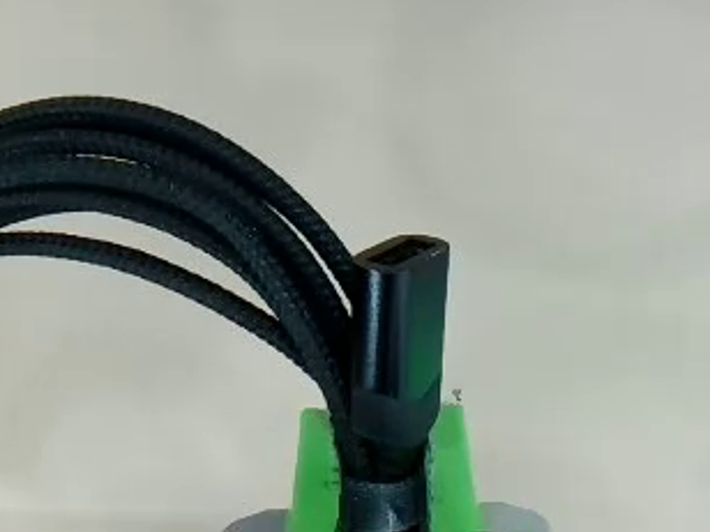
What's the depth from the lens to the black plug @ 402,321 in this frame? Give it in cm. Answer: Approx. 12.5 centimeters.
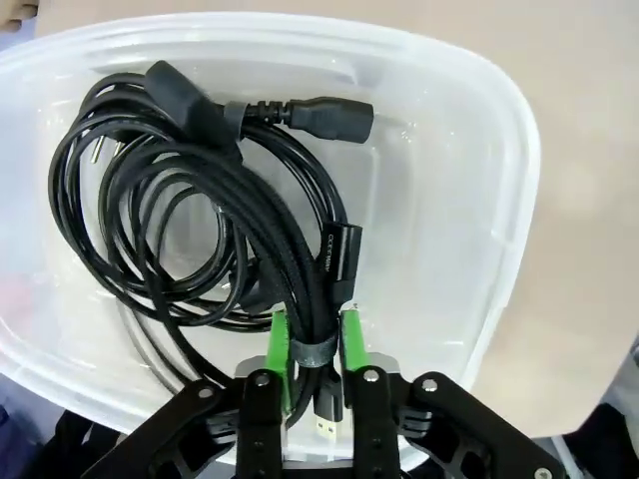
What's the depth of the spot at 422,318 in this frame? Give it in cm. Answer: Approx. 26.6 centimeters.
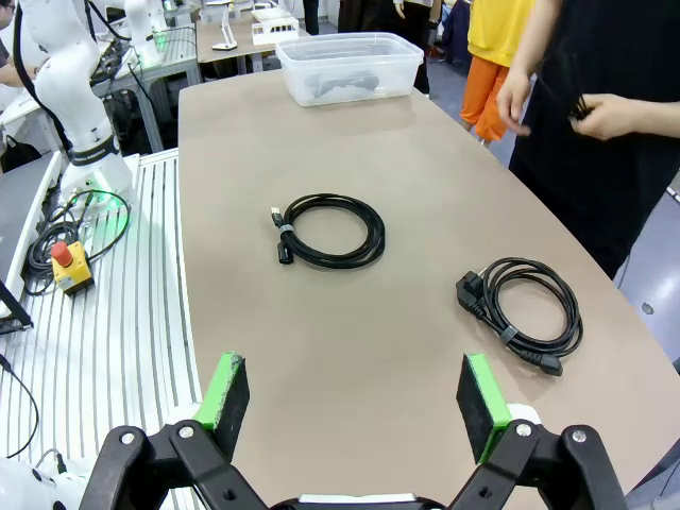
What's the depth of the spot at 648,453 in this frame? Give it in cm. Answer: Approx. 32.3 centimeters.
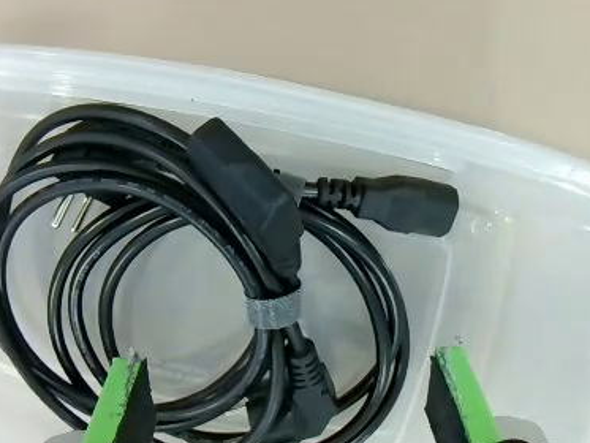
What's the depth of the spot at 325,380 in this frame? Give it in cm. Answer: Approx. 23.6 centimeters.
